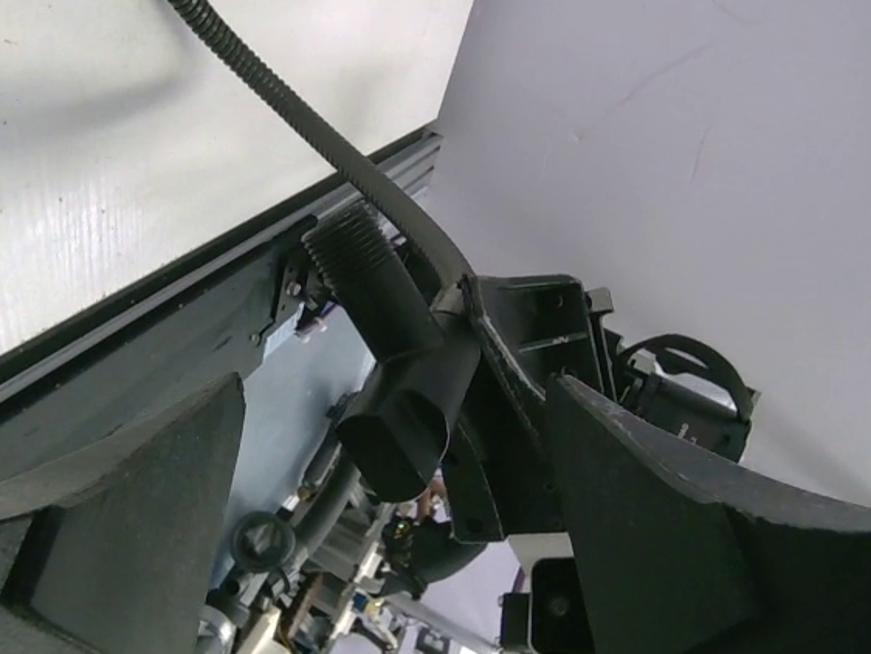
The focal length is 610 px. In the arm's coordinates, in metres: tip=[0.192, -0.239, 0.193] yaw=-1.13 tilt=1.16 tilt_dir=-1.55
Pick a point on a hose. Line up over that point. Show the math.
Hose: pixel (346, 165)
Going straight down, the gripper lands at: (395, 383)
Offset right in the image ≈ 0.080 m, ignoring height (the point only appears left of the landing spot because of the viewpoint)
Offset up in the image ≈ -0.061 m, ignoring height (the point only appears above the landing spot because of the viewpoint)
Image right, in the arm's axes = (cos(yaw), sin(yaw)) = (cos(-1.13), sin(-1.13)) = (0.427, -0.904)
Image up, in the arm's axes = (-sin(yaw), cos(yaw)) = (0.904, 0.427)
Move = offset right × image right + offset up × image up = 0.080 × (0.427, -0.904) + (-0.061) × (0.904, 0.427) = (-0.021, -0.098) m
Goal = tip + move = (0.192, -0.239) + (-0.021, -0.098) = (0.171, -0.337) m
Distance to move = √((-0.021)² + (-0.098)²) = 0.100 m
Lined up to begin with (within 0.02 m)? 0.100 ≥ 0.02, so no
